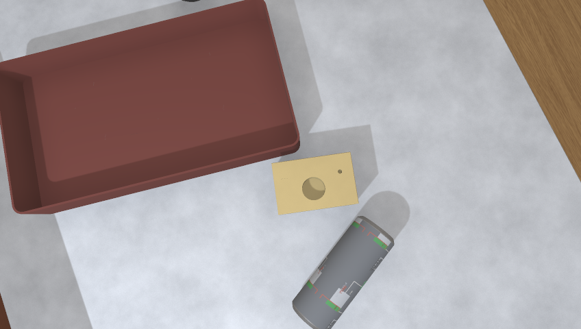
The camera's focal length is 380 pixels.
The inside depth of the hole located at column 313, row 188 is 14 mm.
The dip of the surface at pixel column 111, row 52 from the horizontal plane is 89°.
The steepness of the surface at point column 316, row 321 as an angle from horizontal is 9°.
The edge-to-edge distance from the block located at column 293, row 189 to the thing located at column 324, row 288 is 15 mm.
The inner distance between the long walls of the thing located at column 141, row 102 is 187 mm.
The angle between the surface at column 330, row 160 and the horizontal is 0°.
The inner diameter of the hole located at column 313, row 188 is 27 mm.
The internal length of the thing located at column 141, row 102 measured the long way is 343 mm.
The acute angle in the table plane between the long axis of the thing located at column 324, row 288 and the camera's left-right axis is 52°.
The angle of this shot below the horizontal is 82°.
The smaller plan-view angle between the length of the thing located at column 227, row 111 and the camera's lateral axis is 14°.
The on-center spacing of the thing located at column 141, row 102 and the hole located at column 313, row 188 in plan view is 230 mm.
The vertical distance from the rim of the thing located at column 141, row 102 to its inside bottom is 48 mm.
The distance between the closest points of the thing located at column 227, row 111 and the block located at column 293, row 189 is 13 mm.
